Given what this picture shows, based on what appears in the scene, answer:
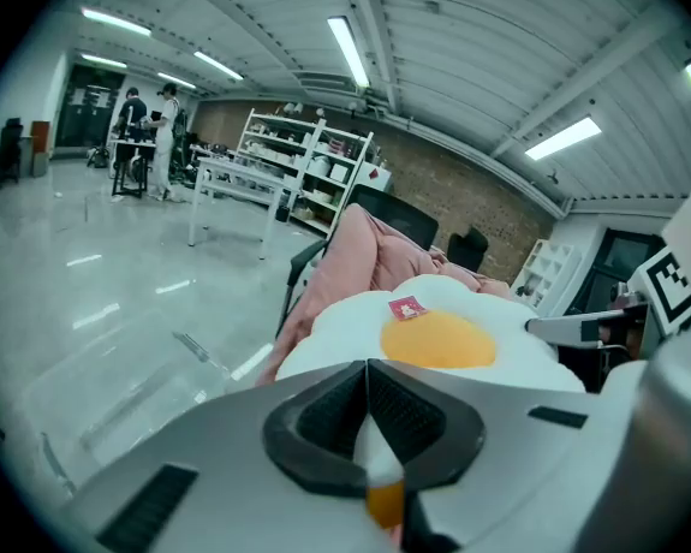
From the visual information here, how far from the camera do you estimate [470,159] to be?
2.320 metres

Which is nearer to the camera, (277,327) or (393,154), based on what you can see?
(277,327)

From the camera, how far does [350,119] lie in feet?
9.683

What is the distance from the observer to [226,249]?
1656 mm

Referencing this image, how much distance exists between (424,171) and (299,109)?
269.0 centimetres

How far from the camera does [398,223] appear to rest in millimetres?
855

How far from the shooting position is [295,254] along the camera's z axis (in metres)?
2.194

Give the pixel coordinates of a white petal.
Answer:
(374, 438)

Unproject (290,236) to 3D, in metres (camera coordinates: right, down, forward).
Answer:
(-0.848, -0.608, 2.693)

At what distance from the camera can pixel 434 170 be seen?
274.9cm

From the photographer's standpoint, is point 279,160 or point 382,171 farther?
point 279,160

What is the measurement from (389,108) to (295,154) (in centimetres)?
201.0

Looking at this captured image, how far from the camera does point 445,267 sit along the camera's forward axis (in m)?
0.497

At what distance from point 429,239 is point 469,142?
126.78 inches

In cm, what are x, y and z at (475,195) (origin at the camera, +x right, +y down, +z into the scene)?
(232.0, -146.8, 261.3)

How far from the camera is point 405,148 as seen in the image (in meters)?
2.806

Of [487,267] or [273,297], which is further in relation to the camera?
[487,267]

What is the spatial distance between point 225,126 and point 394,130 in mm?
4718
